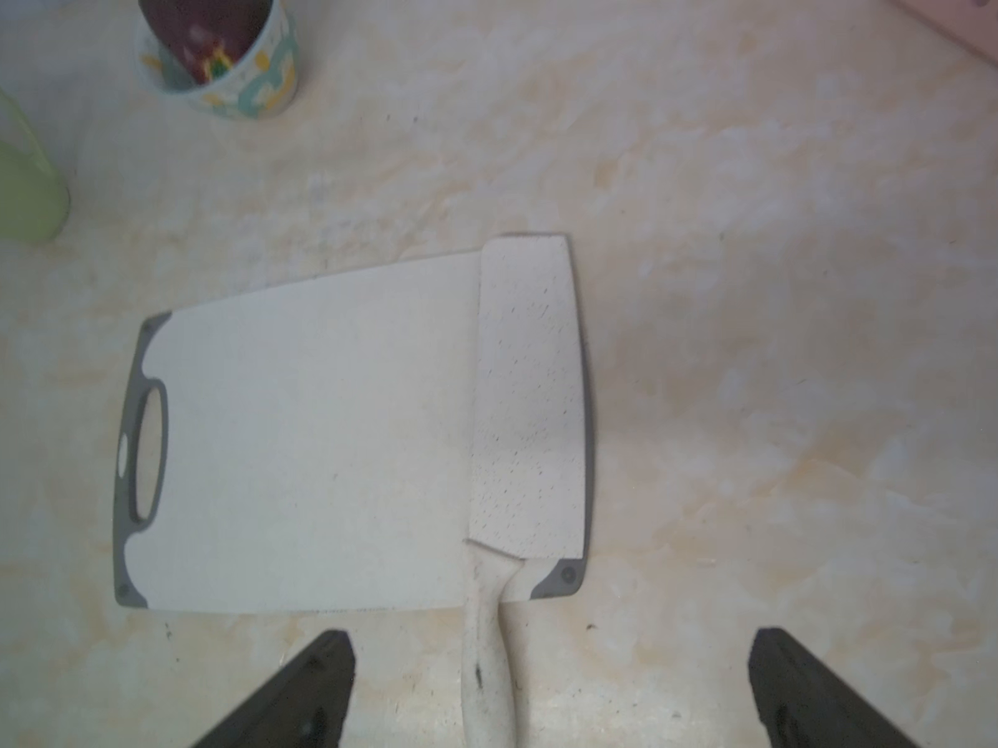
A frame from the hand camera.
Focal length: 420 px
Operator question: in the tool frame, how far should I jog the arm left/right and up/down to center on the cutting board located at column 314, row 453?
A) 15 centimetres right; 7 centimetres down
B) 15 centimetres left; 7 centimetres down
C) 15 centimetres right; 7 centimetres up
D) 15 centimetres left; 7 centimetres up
B)

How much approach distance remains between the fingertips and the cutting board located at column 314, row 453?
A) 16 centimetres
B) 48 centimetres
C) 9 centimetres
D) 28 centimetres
A)

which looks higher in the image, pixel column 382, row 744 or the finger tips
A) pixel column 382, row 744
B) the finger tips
B)

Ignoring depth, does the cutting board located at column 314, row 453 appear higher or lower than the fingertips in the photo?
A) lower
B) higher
B)

